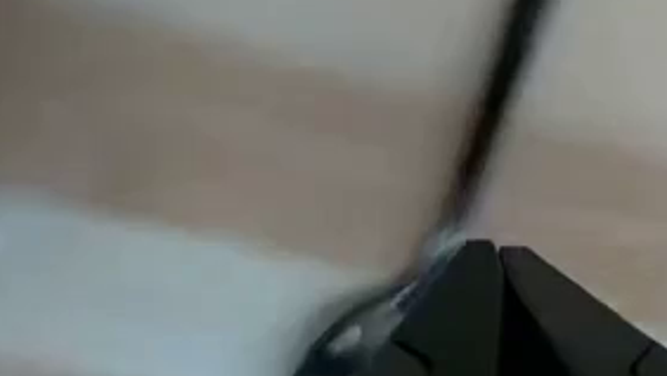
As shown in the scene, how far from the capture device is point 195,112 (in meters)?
0.14

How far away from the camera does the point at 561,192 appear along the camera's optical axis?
0.14 m

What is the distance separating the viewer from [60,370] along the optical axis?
6.42 inches

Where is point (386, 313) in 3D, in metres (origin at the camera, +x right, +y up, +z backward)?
(0.011, -0.024, -0.151)

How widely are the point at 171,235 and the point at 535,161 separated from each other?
0.226 feet

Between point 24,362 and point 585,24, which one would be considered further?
point 24,362

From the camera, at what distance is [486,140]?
13.7 centimetres

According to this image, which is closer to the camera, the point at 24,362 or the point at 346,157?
the point at 346,157

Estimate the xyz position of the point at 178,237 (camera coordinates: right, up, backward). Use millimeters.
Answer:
(-28, -9, -149)

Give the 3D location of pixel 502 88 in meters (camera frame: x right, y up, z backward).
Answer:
(0.030, 0.017, -0.132)

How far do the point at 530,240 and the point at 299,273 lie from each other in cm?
4.5

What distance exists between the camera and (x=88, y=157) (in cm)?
14.3

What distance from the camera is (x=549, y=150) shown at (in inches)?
5.37

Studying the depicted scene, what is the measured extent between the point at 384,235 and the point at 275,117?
3.0 cm

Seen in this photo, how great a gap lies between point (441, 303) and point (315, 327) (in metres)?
0.07

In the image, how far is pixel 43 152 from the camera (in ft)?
0.47

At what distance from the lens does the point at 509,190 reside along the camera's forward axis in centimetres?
14.0

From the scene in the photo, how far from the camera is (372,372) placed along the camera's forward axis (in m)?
0.07

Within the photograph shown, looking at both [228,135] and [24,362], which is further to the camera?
[24,362]

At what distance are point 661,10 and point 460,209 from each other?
0.05 m

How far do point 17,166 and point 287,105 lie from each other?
5.0 centimetres
